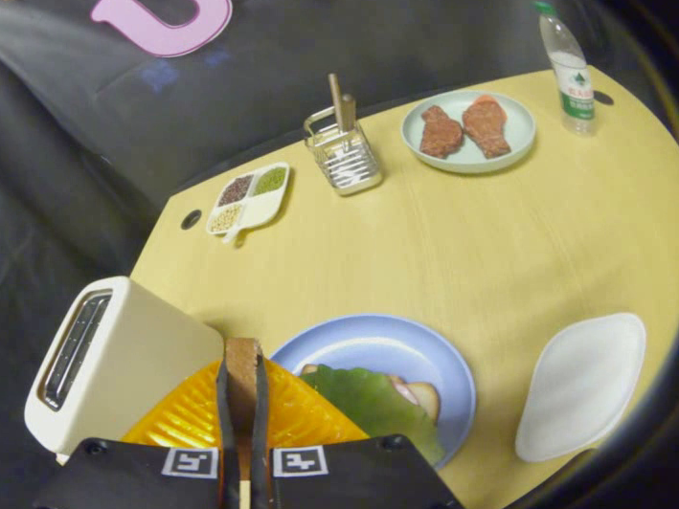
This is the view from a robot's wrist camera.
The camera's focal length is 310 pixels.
* **direct distance the blue plate located at 392,347–the spot at pixel 361,451:** 203 millimeters
* **the cream toaster located at 119,360 z-depth:** 190 millimeters
* **camera distance the yellow table located at 487,239 minus the bread slice located at 423,397:** 101 millimeters
* **d_depth(the spot at pixel 394,282, the spot at pixel 484,328):** 67 millimeters
* **the blue plate located at 392,347 distance from viewpoint:** 269 millimeters
* **the spot at pixel 264,331 z-depth:** 338 millimeters
* **the spot at pixel 361,451 depth from viewpoint:** 72 millimeters
